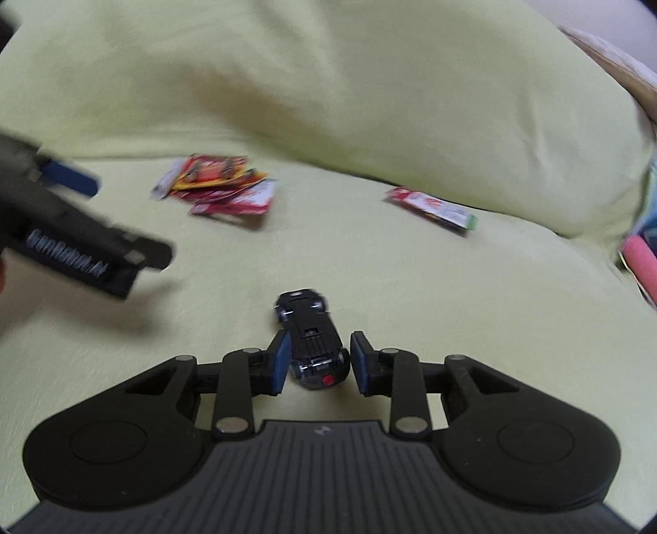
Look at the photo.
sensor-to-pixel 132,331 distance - 6.2 inches
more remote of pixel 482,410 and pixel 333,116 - Pixel 333,116
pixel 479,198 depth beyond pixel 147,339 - 12.0 inches
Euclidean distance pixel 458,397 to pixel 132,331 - 6.9 inches
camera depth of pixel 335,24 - 12.8 inches
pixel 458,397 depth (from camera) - 2.7 inches
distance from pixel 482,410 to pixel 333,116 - 16.4 inches
